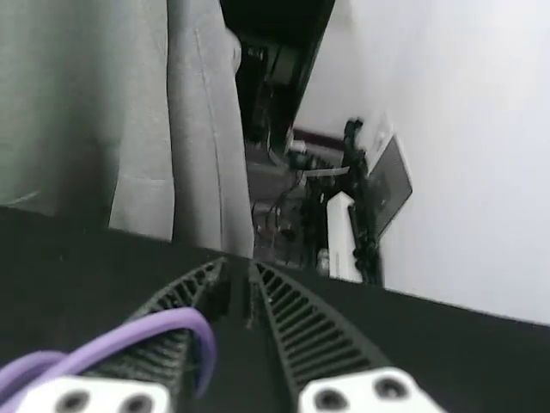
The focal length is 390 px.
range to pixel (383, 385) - 8 cm
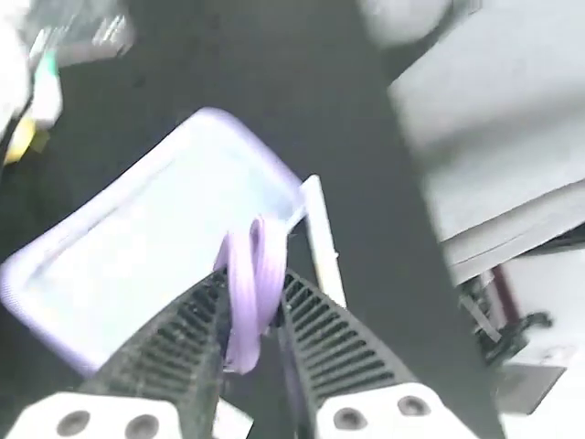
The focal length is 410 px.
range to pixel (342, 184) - 46 cm
